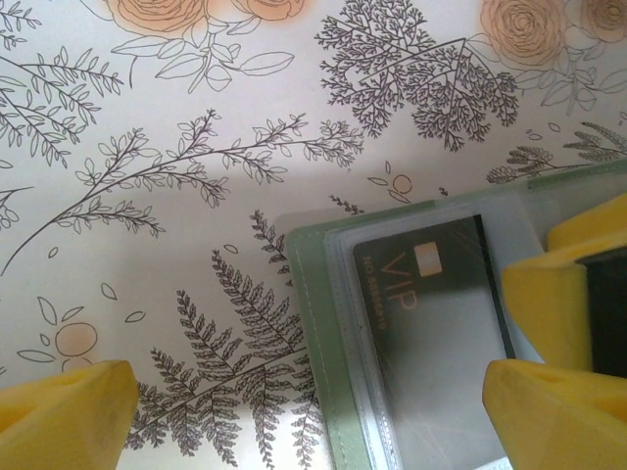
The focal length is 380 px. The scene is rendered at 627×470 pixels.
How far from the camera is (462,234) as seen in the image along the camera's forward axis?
0.14 m

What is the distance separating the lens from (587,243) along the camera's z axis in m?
0.10

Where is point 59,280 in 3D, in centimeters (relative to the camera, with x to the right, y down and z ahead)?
(-8.6, 1.5, 12.6)

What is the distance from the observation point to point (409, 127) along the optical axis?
14.8cm

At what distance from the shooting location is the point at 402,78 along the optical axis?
15.0cm

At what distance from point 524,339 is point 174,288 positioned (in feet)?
0.41

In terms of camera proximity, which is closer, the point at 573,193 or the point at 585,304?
the point at 585,304

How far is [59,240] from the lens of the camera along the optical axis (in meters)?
0.13

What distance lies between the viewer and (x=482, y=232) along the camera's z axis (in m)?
0.14

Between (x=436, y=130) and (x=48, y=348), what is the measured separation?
0.16 metres

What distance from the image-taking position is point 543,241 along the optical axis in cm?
14.7

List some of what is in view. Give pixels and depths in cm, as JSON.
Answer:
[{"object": "thin dark card", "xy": [441, 333], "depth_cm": 13.2}, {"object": "flowery counter", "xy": [196, 147], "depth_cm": 13.6}, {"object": "flat grey-green card holder", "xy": [313, 333], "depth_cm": 12.7}]

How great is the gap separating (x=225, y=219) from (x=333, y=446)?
0.280 ft

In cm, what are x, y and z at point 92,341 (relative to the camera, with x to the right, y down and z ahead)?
(-7.4, 3.5, 12.5)

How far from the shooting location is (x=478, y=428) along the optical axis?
0.437 ft

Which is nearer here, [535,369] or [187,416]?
[535,369]

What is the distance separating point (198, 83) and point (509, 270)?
0.12 m
